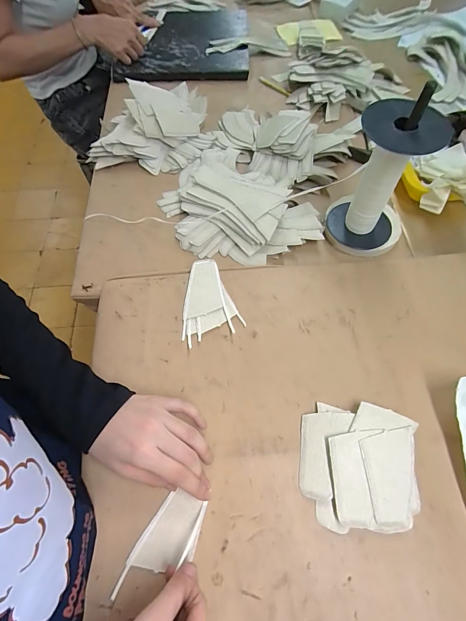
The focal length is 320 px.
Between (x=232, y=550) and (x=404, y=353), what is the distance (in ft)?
0.950

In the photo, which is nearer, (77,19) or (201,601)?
(201,601)

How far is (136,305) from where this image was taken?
0.423 metres

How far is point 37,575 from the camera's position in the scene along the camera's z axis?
23.0cm

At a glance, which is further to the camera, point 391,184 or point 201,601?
point 391,184

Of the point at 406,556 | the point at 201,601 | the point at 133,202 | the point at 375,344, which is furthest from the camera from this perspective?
the point at 133,202

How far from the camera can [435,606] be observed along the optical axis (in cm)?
28.2

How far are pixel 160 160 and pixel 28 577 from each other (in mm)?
580

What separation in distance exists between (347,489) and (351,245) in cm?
33.4

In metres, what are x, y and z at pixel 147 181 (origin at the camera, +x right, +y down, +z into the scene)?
(-0.153, -0.232, 0.569)

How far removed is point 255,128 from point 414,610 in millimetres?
692

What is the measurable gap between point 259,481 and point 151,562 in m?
0.125

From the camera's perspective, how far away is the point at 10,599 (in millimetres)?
214

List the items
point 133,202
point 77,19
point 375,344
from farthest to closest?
point 77,19 > point 133,202 > point 375,344

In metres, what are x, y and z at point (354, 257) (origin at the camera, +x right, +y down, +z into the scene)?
(0.186, -0.082, 0.483)

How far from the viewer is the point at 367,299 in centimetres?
42.1

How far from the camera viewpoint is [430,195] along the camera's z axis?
44.4 centimetres

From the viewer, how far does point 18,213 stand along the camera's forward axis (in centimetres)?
151.3

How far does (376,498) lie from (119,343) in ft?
1.079

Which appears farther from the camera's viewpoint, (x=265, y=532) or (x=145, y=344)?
(x=145, y=344)

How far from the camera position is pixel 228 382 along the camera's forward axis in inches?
14.89

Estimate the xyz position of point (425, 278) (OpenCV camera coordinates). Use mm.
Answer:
(262, -44, 429)

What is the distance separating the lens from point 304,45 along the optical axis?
2.258ft
